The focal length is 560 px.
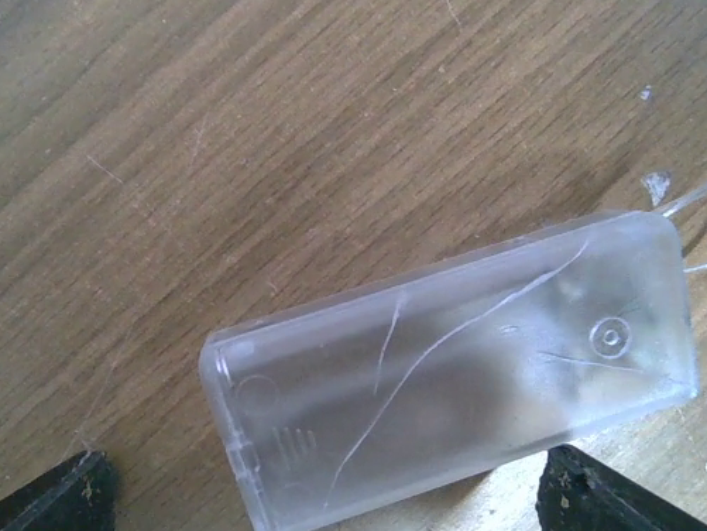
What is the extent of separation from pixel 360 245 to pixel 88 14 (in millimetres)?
58

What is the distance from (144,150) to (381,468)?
6.6 cm

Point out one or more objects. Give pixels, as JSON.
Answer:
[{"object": "clear battery box", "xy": [452, 365]}]

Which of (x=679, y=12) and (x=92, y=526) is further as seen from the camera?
(x=679, y=12)

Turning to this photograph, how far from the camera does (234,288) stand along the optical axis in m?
0.10

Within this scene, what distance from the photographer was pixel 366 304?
0.09 meters

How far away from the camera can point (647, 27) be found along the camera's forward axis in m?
0.10

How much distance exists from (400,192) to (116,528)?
7.9cm

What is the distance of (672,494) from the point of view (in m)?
0.12

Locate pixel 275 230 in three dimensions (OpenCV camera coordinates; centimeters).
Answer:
(-1.3, -0.6, 9.5)

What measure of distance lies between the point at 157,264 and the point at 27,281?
0.02m

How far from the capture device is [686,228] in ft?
0.36

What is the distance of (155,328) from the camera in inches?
3.68

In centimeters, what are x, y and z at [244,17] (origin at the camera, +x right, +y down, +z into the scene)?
(-1.8, -4.1, 9.1)

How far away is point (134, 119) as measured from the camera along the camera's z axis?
90mm

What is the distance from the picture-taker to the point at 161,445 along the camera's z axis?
9.5 cm
